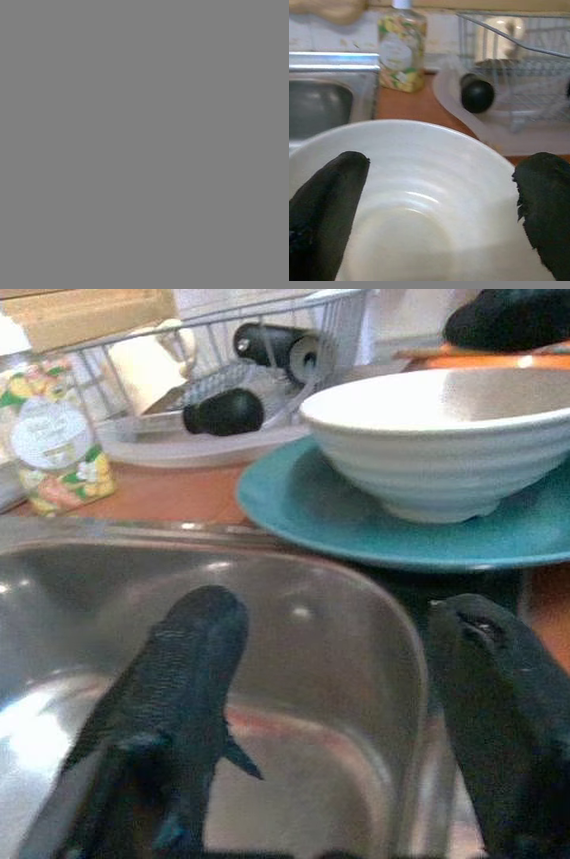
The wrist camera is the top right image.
Operator: What's the distance from my viewpoint to the bowl seen at (412, 194)? Roughly is fine.
Robot: approximately 19 centimeters
Operator: What's the depth of the spot at pixel (334, 268) in this frame? Roughly is fine.
Robot: approximately 7 centimeters
Operator: How far from the camera would you say the spot at pixel (408, 99) is? Roughly is fine.
Robot: approximately 39 centimeters
Operator: How long would a straight line from the bowl seen at (412, 194) to the spot at pixel (472, 209) be? Roughly is fine.
Robot: approximately 5 centimeters
Operator: More than 10 centimeters between the camera and the spot at pixel (396, 168)? Return a boolean.
Robot: true
Operator: I'm checking: the spot at pixel (472, 209) further than 9 centimeters from the camera? Return a boolean.
Robot: true
Operator: How far is the spot at pixel (552, 122) beyond the spot at pixel (395, 261) as seen from the camera? Roughly is fine.
Robot: approximately 17 centimeters
